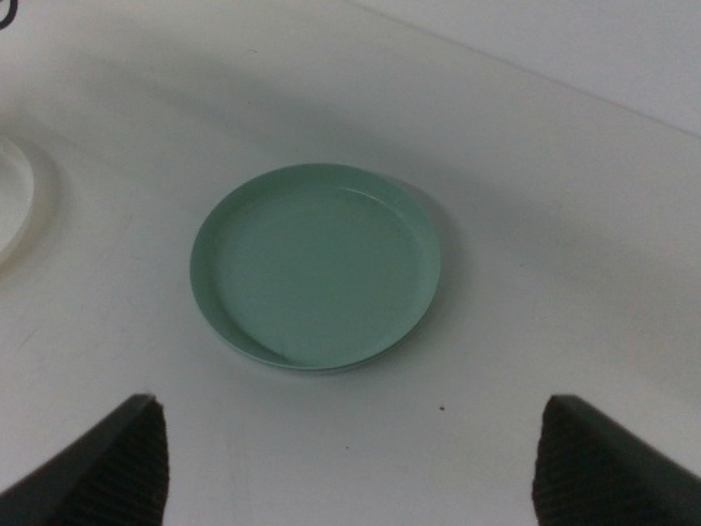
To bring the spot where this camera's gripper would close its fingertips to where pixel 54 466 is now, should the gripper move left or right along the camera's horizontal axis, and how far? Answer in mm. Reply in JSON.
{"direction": "left", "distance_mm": 39}

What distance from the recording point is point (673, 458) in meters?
0.419

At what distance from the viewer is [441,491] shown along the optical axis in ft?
1.333

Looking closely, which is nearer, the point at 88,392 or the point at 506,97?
the point at 88,392

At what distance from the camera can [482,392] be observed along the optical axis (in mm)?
446

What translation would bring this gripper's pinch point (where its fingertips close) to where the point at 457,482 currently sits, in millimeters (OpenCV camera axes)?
(66, 102, 291)

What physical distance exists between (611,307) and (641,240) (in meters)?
0.071

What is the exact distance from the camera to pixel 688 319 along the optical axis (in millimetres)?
479

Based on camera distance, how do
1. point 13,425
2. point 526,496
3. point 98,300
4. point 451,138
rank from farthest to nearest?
point 451,138
point 98,300
point 13,425
point 526,496

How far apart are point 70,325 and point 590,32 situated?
49.7 centimetres

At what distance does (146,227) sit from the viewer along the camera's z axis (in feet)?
1.759

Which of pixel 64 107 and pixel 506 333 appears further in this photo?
pixel 64 107

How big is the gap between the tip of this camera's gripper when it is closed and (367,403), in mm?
328

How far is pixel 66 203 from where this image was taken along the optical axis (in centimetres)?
55.1

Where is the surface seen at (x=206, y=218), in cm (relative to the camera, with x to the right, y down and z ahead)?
(-11.3, -3.5, 51.1)

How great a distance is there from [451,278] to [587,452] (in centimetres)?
40.3

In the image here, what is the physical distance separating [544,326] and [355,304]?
133 mm

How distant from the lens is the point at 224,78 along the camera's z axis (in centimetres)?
64.9

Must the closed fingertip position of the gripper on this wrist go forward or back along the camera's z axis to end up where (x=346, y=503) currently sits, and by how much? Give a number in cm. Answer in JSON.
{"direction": "forward", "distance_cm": 28.3}

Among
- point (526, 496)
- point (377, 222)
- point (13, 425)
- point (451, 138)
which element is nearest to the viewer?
point (526, 496)

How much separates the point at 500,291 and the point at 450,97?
0.219 meters

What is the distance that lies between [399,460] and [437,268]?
0.146 metres

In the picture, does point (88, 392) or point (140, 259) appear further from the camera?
point (140, 259)

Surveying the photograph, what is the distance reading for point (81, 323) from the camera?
18.89 inches

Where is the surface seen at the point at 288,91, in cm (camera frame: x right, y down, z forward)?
(-6.0, -16.5, 63.4)

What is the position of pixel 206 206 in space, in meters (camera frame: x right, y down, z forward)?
(-0.121, -0.047, 0.549)

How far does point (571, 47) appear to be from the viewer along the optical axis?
2.009 feet
